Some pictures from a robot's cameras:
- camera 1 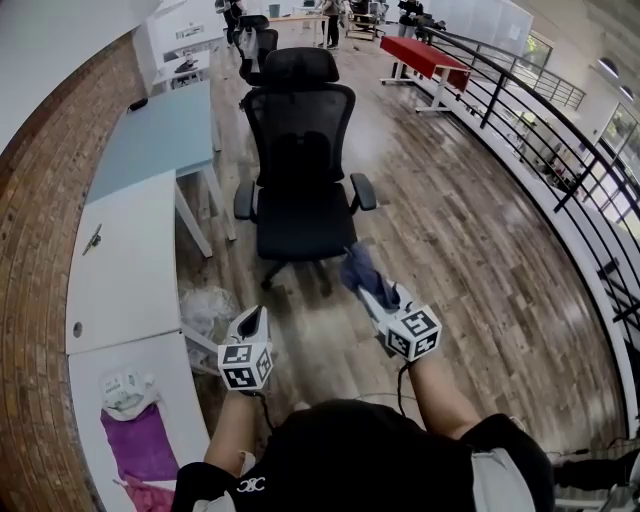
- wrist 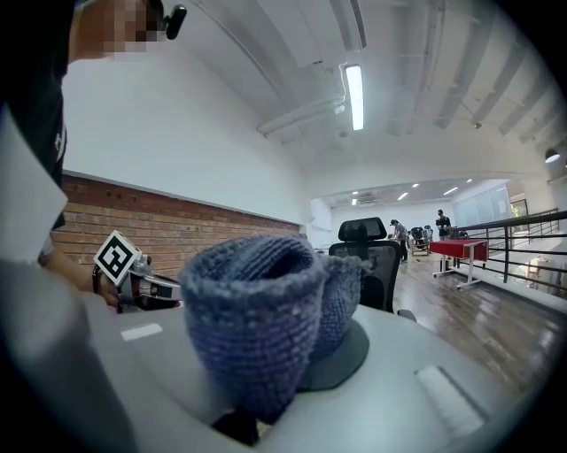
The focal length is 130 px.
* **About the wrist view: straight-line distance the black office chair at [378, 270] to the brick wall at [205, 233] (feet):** 4.8
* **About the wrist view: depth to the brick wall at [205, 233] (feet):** 3.8
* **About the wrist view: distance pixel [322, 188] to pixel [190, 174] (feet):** 9.4
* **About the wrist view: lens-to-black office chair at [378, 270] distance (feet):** 2.5
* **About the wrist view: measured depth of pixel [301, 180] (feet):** 11.2
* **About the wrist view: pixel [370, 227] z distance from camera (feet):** 2.9
